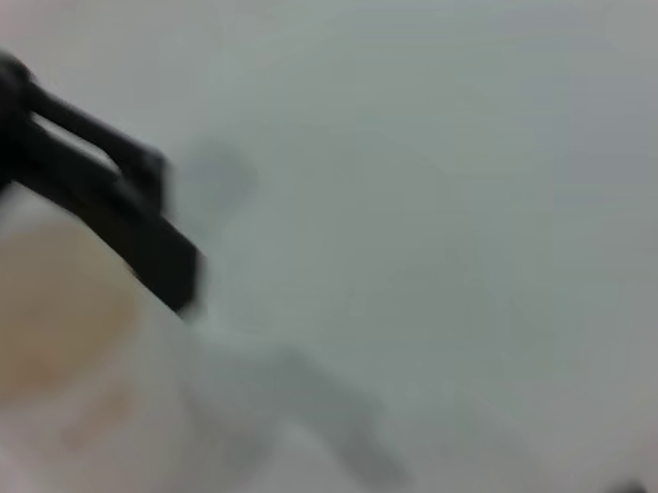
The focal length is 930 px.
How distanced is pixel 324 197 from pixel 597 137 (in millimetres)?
121

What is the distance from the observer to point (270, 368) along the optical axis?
1.141 feet

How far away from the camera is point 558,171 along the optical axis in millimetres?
391

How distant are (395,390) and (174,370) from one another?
0.278ft

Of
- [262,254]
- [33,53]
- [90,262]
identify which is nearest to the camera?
[90,262]

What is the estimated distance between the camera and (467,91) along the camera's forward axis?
0.435 metres

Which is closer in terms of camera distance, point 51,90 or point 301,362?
point 301,362

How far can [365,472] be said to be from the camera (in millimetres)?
313

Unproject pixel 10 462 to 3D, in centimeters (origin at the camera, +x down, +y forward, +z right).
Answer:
(7.7, 34.0, -11.4)

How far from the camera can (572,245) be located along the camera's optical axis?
364mm

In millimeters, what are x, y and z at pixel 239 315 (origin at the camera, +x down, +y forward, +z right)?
(27, 369, -35)

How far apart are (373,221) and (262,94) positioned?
0.107 m

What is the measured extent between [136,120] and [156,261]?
23.1cm

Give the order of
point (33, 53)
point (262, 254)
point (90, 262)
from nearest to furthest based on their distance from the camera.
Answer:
1. point (90, 262)
2. point (262, 254)
3. point (33, 53)

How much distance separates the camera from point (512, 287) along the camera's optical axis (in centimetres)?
35.5

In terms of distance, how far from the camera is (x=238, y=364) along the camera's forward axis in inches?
13.85

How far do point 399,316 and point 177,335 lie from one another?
0.087m

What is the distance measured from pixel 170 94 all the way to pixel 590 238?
22.3cm

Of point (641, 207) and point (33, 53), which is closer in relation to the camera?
point (641, 207)

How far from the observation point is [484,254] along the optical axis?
0.368 m

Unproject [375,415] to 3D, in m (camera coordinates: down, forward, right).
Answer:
(0.059, 0.327, 0.016)

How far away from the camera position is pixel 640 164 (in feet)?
1.265

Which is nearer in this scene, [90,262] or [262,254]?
[90,262]
